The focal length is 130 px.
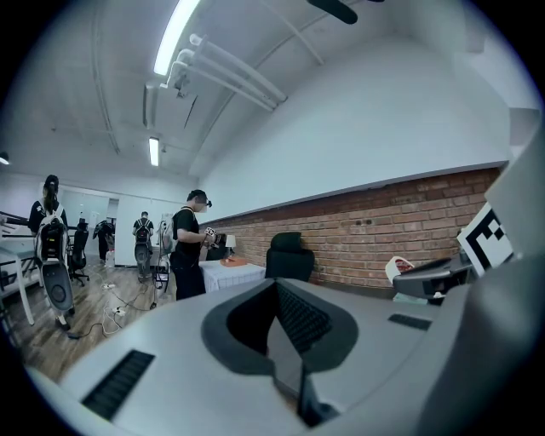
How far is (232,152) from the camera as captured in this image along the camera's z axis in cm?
208.3

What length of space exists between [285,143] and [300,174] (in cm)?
42.1

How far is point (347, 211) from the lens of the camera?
0.849 m

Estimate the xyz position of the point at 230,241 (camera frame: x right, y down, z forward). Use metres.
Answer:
(-0.617, 0.318, 1.733)

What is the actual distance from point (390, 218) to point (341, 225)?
13.06 inches

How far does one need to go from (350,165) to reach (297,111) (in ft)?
2.880

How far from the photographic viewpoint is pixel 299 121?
105.9 cm

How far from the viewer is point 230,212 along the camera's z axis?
72.46 inches

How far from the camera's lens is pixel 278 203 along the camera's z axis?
116.9 cm

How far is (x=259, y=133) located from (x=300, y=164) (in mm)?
948

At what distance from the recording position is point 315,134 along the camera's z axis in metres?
0.926

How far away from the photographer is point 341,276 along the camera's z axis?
817mm

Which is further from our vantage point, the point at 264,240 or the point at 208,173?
the point at 208,173

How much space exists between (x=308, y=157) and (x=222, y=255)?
181.9 centimetres

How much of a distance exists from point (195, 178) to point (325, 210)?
4.299 meters

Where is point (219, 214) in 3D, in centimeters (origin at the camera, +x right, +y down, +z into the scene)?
(-96.5, -8.2, 214.7)

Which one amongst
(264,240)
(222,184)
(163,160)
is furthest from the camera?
(163,160)

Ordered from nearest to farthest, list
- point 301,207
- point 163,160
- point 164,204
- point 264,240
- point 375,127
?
1. point 375,127
2. point 301,207
3. point 264,240
4. point 163,160
5. point 164,204

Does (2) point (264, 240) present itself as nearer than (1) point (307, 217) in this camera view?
No

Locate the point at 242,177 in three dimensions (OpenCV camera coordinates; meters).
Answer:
(-0.440, -0.570, 1.690)

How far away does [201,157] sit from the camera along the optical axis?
110.82 inches

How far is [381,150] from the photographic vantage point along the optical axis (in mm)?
585

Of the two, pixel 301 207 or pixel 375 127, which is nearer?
pixel 375 127
